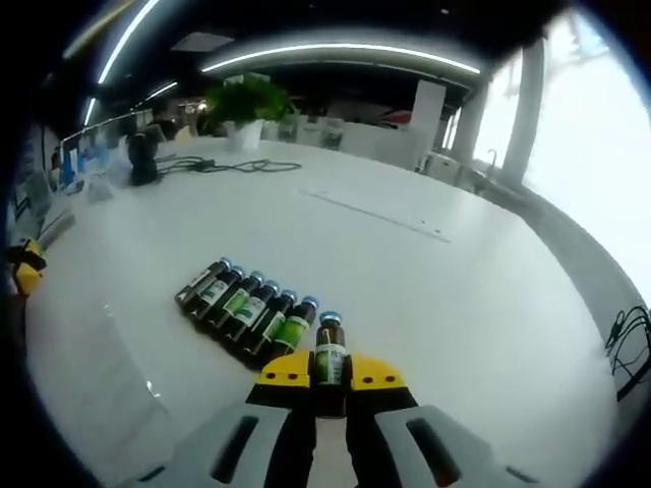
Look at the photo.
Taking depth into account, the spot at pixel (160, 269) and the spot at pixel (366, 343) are 23.3 cm apart.
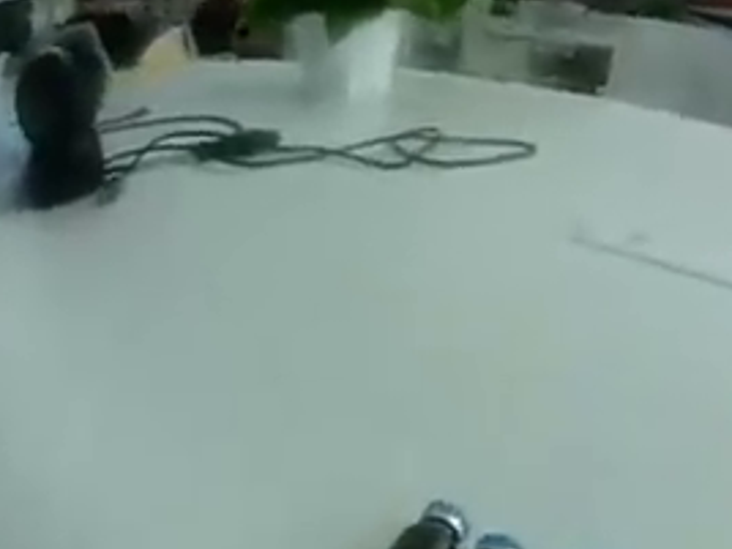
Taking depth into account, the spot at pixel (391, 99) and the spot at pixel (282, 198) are 42.2 cm apart.
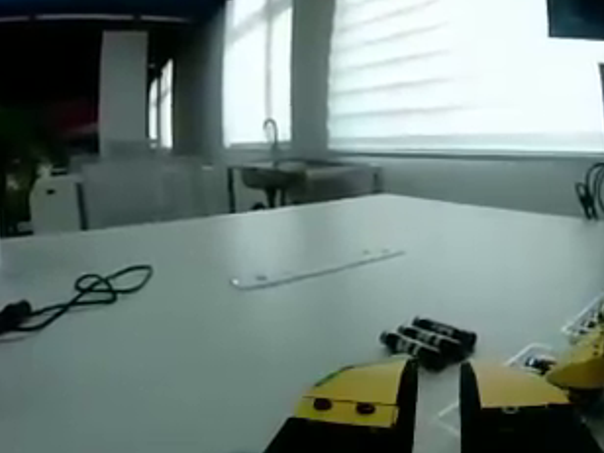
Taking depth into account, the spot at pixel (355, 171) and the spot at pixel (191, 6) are 377.4 cm apart.
